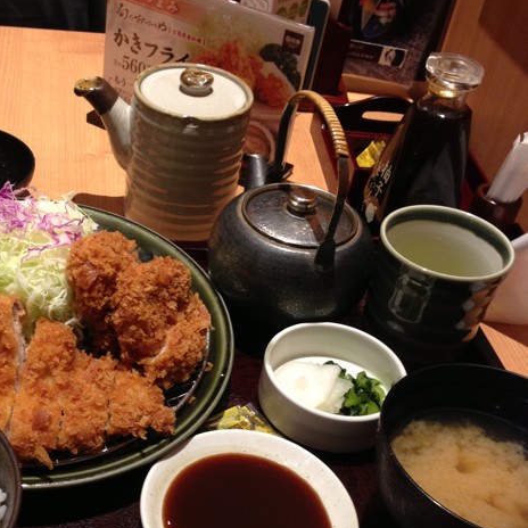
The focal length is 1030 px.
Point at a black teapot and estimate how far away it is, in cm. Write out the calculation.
Pixel: (293, 240)
Opposite edges: (281, 324), (308, 90)
Span in the image = sqrt((308 - 281)^2 + (324 - 90)^2) = 236 px
Physical span ≈ 13.9 cm
Distance from the camera = focal length * physical span / span in the image = 1030 * 13.9 / 236 = 60.7 cm
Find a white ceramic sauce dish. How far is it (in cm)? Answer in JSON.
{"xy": [262, 453], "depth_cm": 55.9}
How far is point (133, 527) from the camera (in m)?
0.529
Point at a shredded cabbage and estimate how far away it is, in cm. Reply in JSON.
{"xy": [2, 254], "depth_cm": 63.0}
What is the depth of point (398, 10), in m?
0.845
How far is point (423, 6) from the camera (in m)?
0.847
